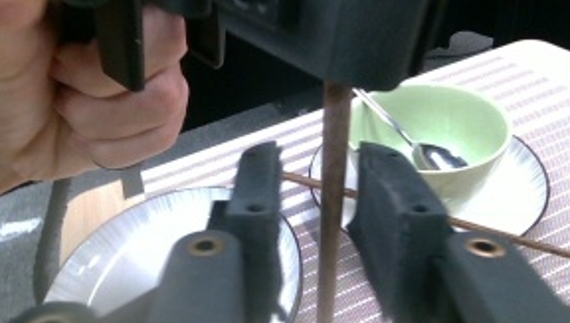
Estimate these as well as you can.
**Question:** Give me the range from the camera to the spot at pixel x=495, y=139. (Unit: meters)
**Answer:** 0.321 m or so.

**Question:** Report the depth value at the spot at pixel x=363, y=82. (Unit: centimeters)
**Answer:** It's roughly 7.5 cm from the lens.

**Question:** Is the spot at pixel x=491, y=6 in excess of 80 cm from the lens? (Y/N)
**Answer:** Y

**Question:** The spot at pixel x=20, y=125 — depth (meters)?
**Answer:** About 0.156 m.

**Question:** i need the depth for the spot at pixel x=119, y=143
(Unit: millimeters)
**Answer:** 158 mm from the camera.

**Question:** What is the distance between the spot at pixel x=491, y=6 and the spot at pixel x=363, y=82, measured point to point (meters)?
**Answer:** They're about 1.743 m apart.

